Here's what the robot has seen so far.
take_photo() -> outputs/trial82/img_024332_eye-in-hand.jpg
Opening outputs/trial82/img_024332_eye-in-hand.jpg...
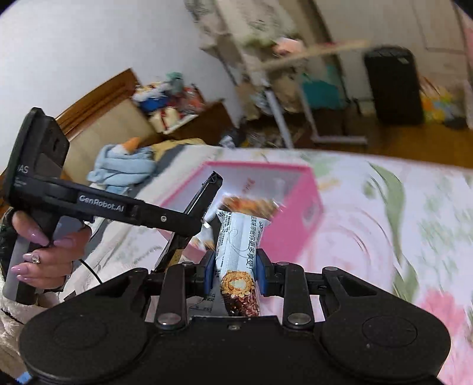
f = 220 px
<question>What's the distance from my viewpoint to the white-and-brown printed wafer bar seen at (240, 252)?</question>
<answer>Roughly 13.1 centimeters</answer>
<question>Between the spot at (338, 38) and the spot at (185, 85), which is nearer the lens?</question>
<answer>The spot at (338, 38)</answer>
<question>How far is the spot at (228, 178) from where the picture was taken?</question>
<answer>Roughly 51.6 centimeters</answer>
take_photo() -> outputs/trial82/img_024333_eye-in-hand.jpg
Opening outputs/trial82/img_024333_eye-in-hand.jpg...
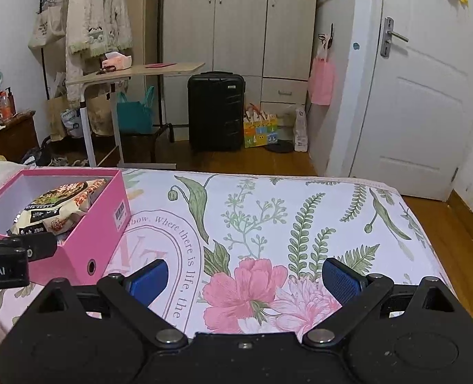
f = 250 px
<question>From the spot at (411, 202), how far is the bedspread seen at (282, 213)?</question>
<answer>Roughly 134.0 centimeters</answer>
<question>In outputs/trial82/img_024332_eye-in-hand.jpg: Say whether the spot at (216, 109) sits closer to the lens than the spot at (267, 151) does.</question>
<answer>No</answer>
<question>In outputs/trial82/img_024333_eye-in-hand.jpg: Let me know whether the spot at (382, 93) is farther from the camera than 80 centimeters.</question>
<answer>Yes</answer>
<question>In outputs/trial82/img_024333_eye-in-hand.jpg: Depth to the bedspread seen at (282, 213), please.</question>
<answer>Roughly 49.4 centimeters</answer>
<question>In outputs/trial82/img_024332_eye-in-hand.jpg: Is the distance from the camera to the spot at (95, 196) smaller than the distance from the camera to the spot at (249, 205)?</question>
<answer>Yes</answer>
